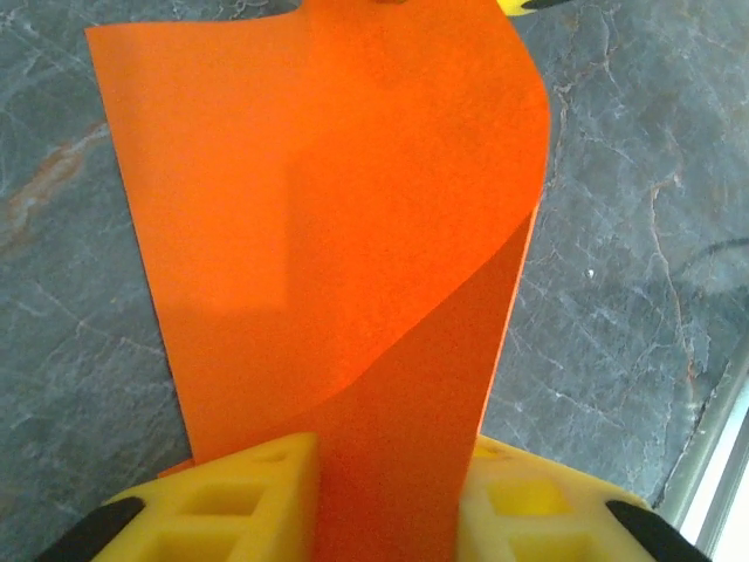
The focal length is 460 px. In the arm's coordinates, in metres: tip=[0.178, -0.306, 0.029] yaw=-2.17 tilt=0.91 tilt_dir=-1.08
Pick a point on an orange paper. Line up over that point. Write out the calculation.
Orange paper: pixel (331, 160)
Where the gripper would land: (367, 452)
Offset right in the image ≈ -0.007 m
Offset up in the image ≈ 0.071 m
Image right, in the arm's axes = (cos(yaw), sin(yaw)) = (cos(-2.17), sin(-2.17)) = (-0.564, -0.826)
Image up, in the arm's axes = (-sin(yaw), cos(yaw)) = (0.826, -0.564)
Move = offset right * image right + offset up * image up = -0.007 * (-0.564, -0.826) + 0.071 * (0.826, -0.564) = (0.063, -0.034) m
New position = tip + move = (0.178, -0.306) + (0.063, -0.034) = (0.241, -0.340) m
Length of the move = sqrt(0.063^2 + (-0.034)^2) = 0.072 m
Already lined up (within 0.02 m)? 0.072 >= 0.02, so no
